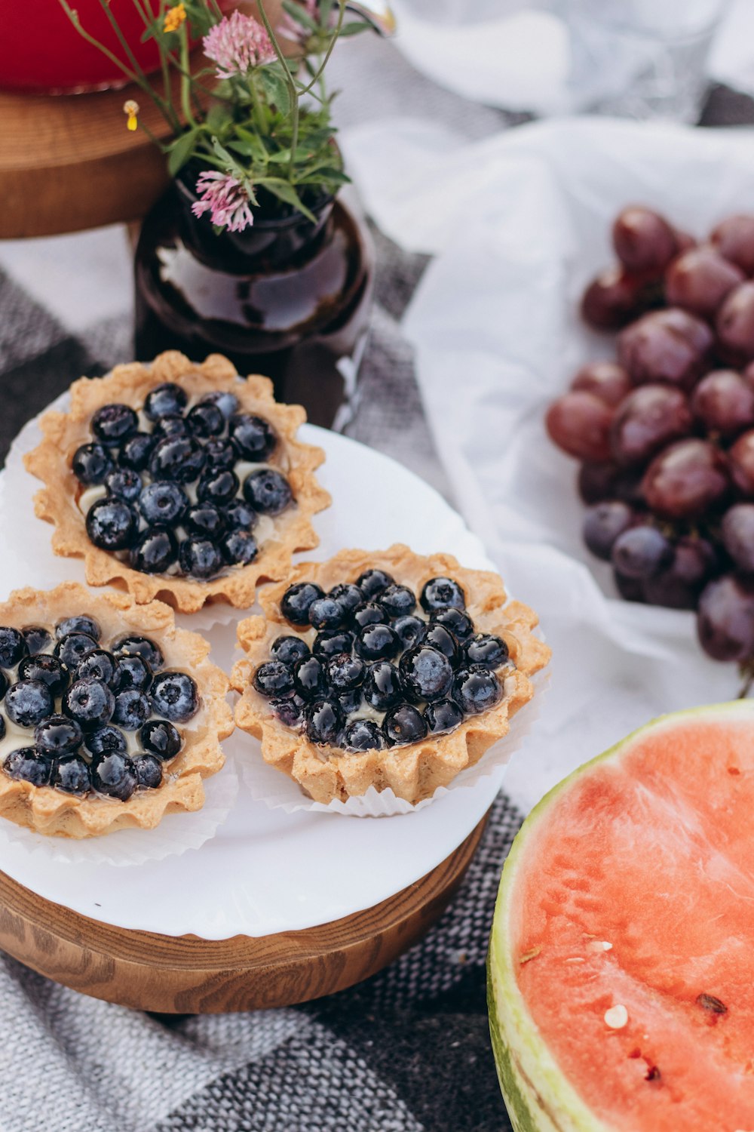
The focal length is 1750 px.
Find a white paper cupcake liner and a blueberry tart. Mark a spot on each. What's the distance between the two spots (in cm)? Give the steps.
White paper cupcake liner: at (378, 801), depth ≈ 45.4 cm
Blueberry tart: at (382, 672), depth ≈ 44.7 cm
Gap in the image plane ≈ 3.4 cm
Depth gap = 45.4 - 44.7 = 0.7 cm
Straight-line distance = √(gap in the image plane² + depth gap²) = √(3.4² + 0.7²) = 3.5 cm
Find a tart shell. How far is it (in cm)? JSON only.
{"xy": [396, 761], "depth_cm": 44.5}
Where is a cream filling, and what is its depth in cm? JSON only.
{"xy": [241, 472], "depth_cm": 50.0}
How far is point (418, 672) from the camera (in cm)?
44.7
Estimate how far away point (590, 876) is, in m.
0.444
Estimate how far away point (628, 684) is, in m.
0.587
